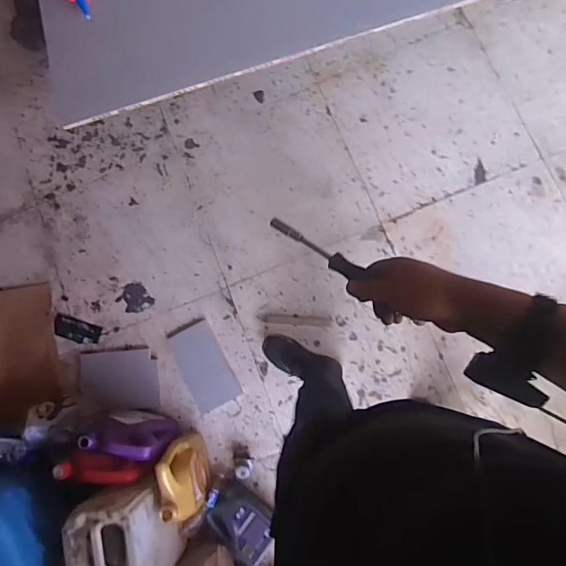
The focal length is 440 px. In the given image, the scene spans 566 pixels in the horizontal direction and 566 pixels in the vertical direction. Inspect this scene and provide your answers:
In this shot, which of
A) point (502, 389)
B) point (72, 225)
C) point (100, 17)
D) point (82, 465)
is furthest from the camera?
point (72, 225)

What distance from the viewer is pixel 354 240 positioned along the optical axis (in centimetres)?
147.5

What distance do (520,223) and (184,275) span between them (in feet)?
3.67

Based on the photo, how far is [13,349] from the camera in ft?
4.72

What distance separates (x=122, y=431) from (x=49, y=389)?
1.314 ft

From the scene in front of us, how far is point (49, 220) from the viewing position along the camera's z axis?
5.055ft

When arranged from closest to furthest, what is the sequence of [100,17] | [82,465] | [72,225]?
1. [82,465]
2. [100,17]
3. [72,225]

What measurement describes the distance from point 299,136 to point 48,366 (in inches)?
45.75

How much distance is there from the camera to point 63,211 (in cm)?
154.3

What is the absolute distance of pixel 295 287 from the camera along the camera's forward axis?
146.4 centimetres

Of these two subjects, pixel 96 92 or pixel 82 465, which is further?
pixel 96 92

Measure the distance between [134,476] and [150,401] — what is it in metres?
0.26

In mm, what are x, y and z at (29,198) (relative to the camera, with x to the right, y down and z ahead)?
(-916, -307, 1559)

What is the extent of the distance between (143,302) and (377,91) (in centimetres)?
108.8

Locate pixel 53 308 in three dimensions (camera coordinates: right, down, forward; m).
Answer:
(-0.795, 0.089, 1.500)

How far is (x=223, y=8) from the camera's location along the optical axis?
1551 mm

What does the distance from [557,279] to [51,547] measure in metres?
1.71

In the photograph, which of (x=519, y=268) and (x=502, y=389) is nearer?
(x=502, y=389)

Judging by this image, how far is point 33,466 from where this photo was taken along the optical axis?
1273mm

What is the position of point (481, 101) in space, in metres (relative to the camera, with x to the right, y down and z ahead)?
(0.667, -0.614, 1.487)

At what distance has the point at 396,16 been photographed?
1.63 m

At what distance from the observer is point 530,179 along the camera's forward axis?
143.5cm

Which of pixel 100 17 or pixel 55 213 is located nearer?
pixel 100 17
